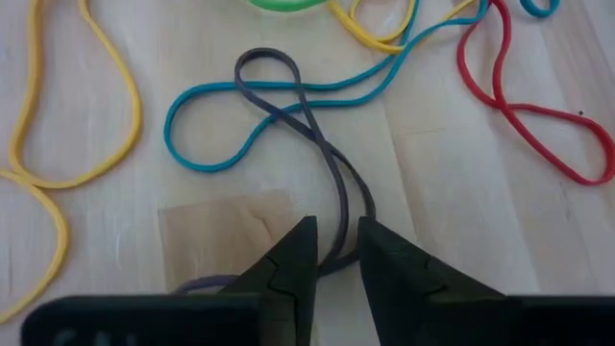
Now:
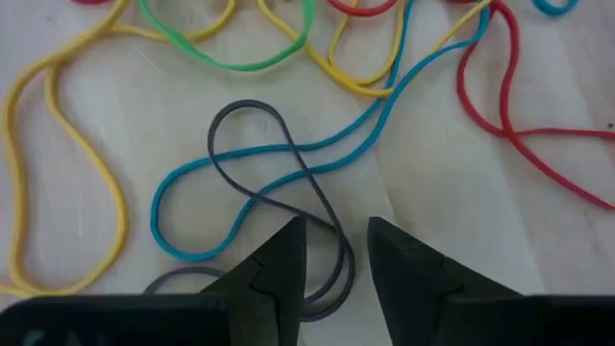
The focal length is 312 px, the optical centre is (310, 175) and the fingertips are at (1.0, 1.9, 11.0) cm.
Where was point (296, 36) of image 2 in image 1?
out of view
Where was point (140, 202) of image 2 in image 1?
[156, 107]
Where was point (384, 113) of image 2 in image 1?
[394, 69]
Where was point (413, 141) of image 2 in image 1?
[418, 98]
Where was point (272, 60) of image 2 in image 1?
[300, 3]
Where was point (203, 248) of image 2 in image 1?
[213, 160]
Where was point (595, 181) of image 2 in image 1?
[571, 156]
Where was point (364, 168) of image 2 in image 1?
[373, 114]
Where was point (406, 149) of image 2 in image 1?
[411, 104]
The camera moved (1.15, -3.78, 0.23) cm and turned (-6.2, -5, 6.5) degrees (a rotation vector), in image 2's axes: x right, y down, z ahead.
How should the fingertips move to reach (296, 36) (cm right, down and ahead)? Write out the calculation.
In image 1: out of view, so can't triangulate
Depth ≈ 11.4 cm
Right of the camera = (x - centre x) * depth / focal length = (296 - 310) * 11.4 / 312 = -0.5 cm
Down from the camera = (y - centre y) * depth / focal length = (36 - 175) * 11.4 / 312 = -5.1 cm
Offset = (right, down, depth) - fingertips = (-0.5, -5.1, 11.4) - (1.0, 1.9, 11.0) = (-1.5, -7.0, 0.4) cm
Between the fingers? no
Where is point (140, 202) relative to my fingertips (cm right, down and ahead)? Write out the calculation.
In image 1: (156, 107)
Lens distortion: small
With the camera's turn undone = (156, 107) rotated by (6.2, 5, -6.5) degrees = (177, 91)
Parallax in y = 91 - 202 = -111 px
Pixels from centre = 91 - 175 = -84 px
Depth = (focal length * move down - pixels from centre * move ahead) / parallax = (312 * (-3.78) - (-84) * 0.23) / (-111) = (-1179.36 - (-19.32)) / (-111) = -1160.04 / (-111) = 10.5 cm
Right of the camera = (x - centre x) * depth / focal length = (140 - 310) * 10.5 / 312 = -5.7 cm
Down from the camera = (y - centre y) * depth / focal length = (202 - 175) * 10.5 / 312 = 0.9 cm
Offset = (right, down, depth) - fingertips = (-5.7, 0.9, 10.5) - (1.0, 1.9, 11.0) = (-6.7, -1.0, -0.5) cm
Between the fingers? no
